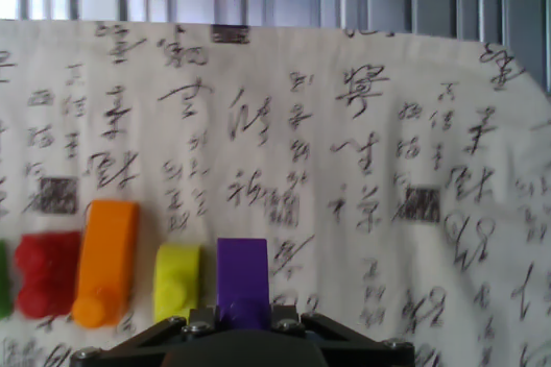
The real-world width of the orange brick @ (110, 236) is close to 4.0 cm.
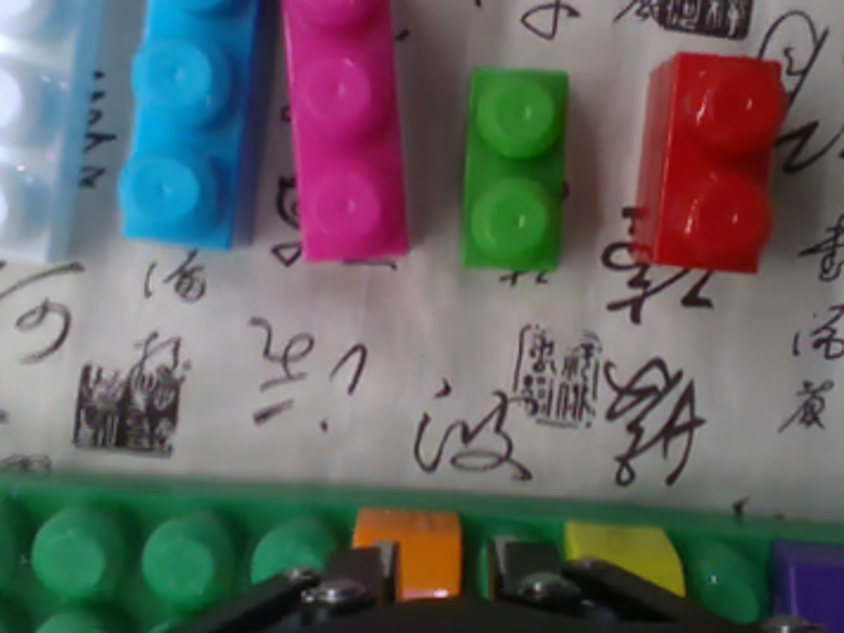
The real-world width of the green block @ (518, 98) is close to 2.9 cm.
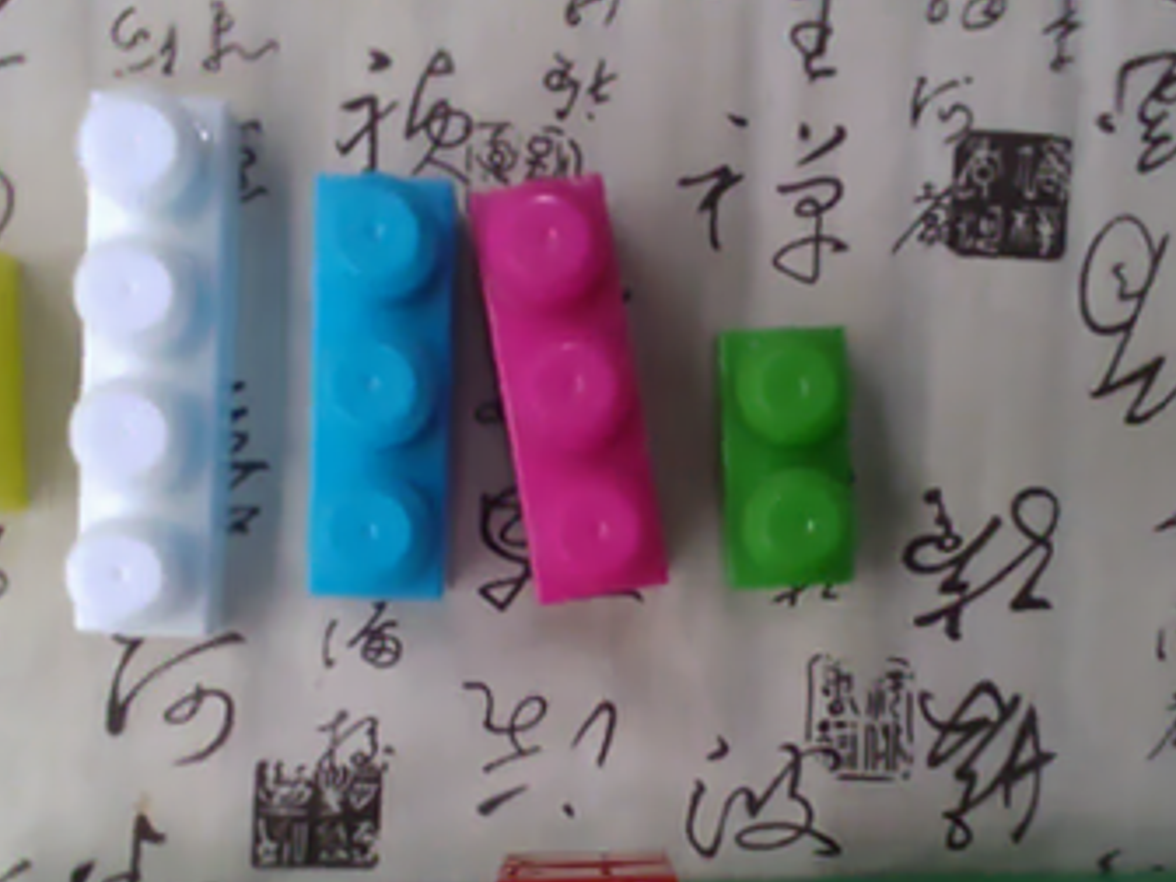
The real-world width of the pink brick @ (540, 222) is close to 2.9 cm.
